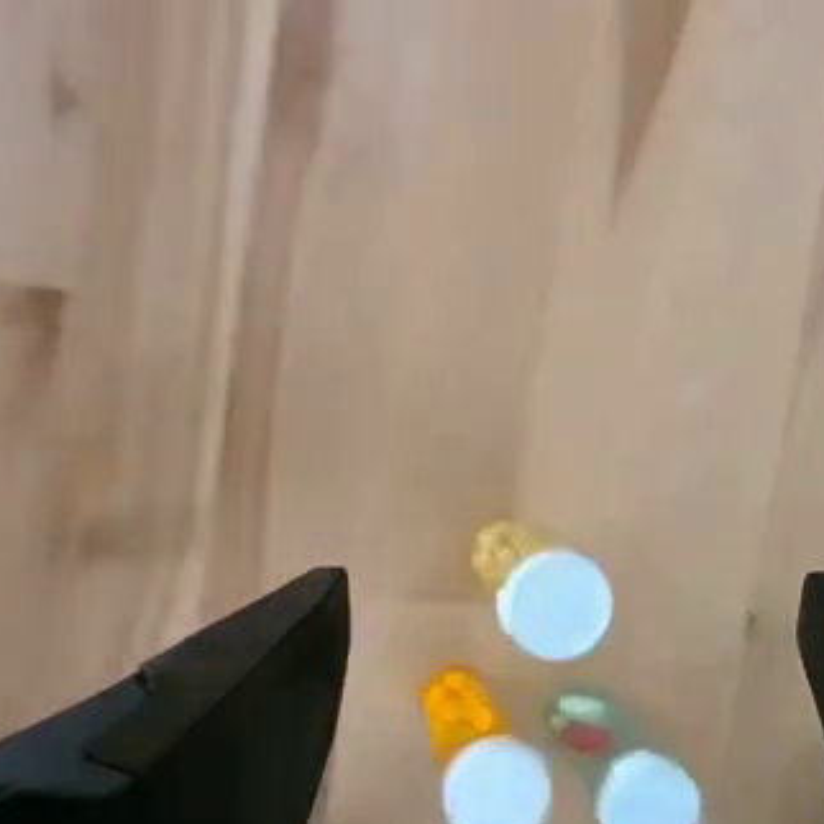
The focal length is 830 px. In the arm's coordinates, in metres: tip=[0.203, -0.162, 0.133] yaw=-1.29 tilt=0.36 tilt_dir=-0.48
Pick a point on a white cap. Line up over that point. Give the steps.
White cap: pixel (554, 602)
Spot straight below the gripper: (428, 488)
Gap right in the picture ≈ 0.022 m
Gap up in the picture ≈ -0.022 m
Picture right, in the arm's axes = (cos(yaw), sin(yaw)) = (cos(-1.29), sin(-1.29)) = (0.277, -0.961)
Picture up, in the arm's axes = (-sin(yaw), cos(yaw)) = (0.961, 0.277)
Move = gap right · picture right + gap up · picture up = 0.022 · (0.277, -0.961) + (-0.022) · (0.961, 0.277) = (-0.015, -0.027) m
Goal = tip + move = (0.203, -0.162) + (-0.015, -0.027) = (0.188, -0.189) m
Distance to move = √((-0.015)² + (-0.027)²) = 0.031 m
Lined up to begin with (within 0.02 m)? 0.031 ≥ 0.02, so no
